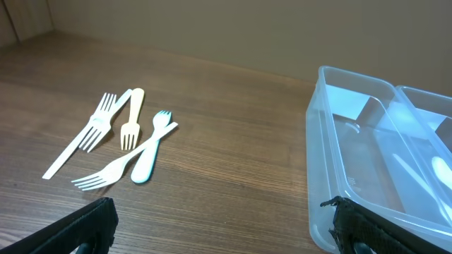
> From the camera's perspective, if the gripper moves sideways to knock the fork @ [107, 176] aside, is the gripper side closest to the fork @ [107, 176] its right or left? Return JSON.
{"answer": "left"}
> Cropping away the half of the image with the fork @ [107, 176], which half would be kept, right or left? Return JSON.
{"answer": "right"}
